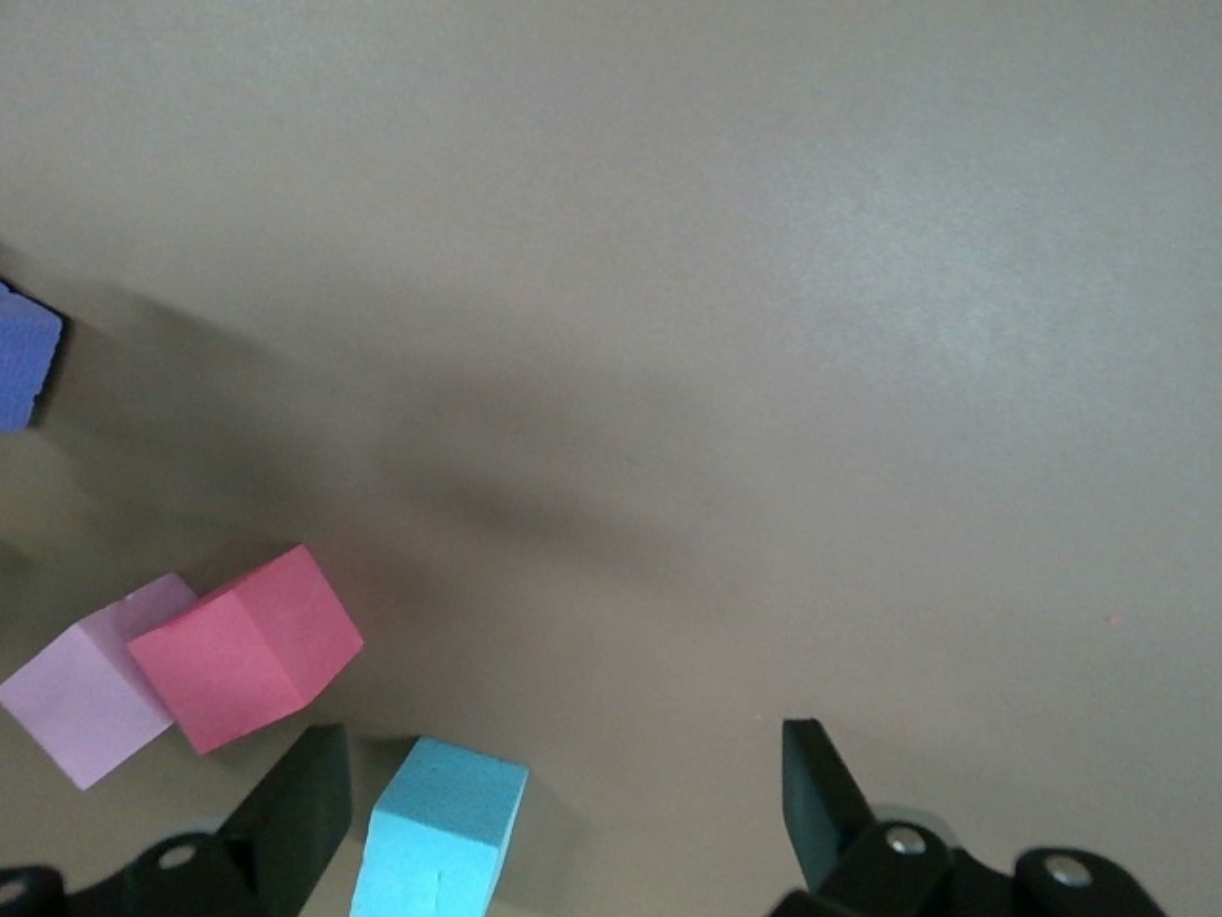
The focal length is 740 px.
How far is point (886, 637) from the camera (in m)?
0.337
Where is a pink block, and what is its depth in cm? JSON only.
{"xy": [260, 644], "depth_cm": 30.8}
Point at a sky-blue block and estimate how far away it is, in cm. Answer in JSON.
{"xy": [443, 820], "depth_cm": 32.4}
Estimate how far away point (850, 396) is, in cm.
31.7
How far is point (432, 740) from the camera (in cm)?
37.4
